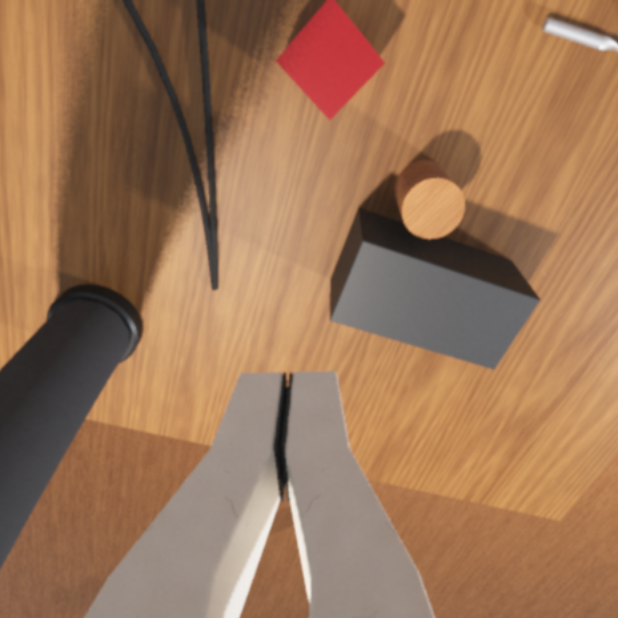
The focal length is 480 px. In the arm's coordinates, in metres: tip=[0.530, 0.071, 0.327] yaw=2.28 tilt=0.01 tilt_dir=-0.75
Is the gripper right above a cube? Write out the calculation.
Cube: at (330, 59)
Spot straight below the gripper: (322, 117)
Gap right in the image ≈ 0.008 m
Gap up in the image ≈ 0.047 m
Image right, in the arm's axes = (cos(yaw), sin(yaw)) = (cos(2.28), sin(2.28)) = (-0.651, 0.759)
Image up, in the arm's axes = (-sin(yaw), cos(yaw)) = (-0.759, -0.651)
Move = gap right · image right + gap up · image up = 0.008 · (-0.651, 0.759) + 0.047 · (-0.759, -0.651) = (-0.041, -0.025) m
Target = tip + move = (0.530, 0.071) + (-0.041, -0.025) = (0.489, 0.046) m
Distance to move = √((-0.041)² + (-0.025)²) = 0.048 m
Lined up (within 0.02 m)? 0.048 ≥ 0.02, so no
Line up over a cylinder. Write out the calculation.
Cylinder: at (429, 199)
Spot straight below the gripper: (322, 117)
Gap right in the image ≈ 0.083 m
Gap up in the image ≈ -0.052 m
Image right, in the arm's axes = (cos(yaw), sin(yaw)) = (cos(2.28), sin(2.28)) = (-0.651, 0.759)
Image up, in the arm's axes = (-sin(yaw), cos(yaw)) = (-0.759, -0.651)
Move = gap right · image right + gap up · image up = 0.083 · (-0.651, 0.759) + (-0.052) · (-0.759, -0.651) = (-0.015, 0.097) m
Target = tip + move = (0.530, 0.071) + (-0.015, 0.097) = (0.515, 0.168) m
Distance to move = √((-0.015)² + 0.097²) = 0.098 m
Lined up to begin with (within 0.02 m)? 0.098 ≥ 0.02, so no
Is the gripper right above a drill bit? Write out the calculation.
Drill bit: at (601, 41)
Spot straight below the gripper: (322, 117)
Gap right in the image ≈ 0.212 m
Gap up in the image ≈ 0.051 m
Image right, in the arm's axes = (cos(yaw), sin(yaw)) = (cos(2.28), sin(2.28)) = (-0.651, 0.759)
Image up, in the arm's axes = (-sin(yaw), cos(yaw)) = (-0.759, -0.651)
Move = gap right · image right + gap up · image up = 0.212 · (-0.651, 0.759) + 0.051 · (-0.759, -0.651) = (-0.177, 0.128) m
Target = tip + move = (0.530, 0.071) + (-0.177, 0.128) = (0.353, 0.199) m
Distance to move = √((-0.177)² + 0.128²) = 0.218 m
Lined up (within 0.02 m)? 0.218 ≥ 0.02, so no
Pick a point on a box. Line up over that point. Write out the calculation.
Box: at (429, 292)
Spot straight below the gripper: (322, 117)
Gap right in the image ≈ 0.085 m
Gap up in the image ≈ -0.123 m
Image right, in the arm's axes = (cos(yaw), sin(yaw)) = (cos(2.28), sin(2.28)) = (-0.651, 0.759)
Image up, in the arm's axes = (-sin(yaw), cos(yaw)) = (-0.759, -0.651)
Move = gap right · image right + gap up · image up = 0.085 · (-0.651, 0.759) + (-0.123) · (-0.759, -0.651) = (0.038, 0.145) m
Target = tip + move = (0.530, 0.071) + (0.038, 0.145) = (0.568, 0.216) m
Distance to move = √(0.038² + 0.145²) = 0.150 m
Lined up to begin with (within 0.02 m)? 0.150 ≥ 0.02, so no
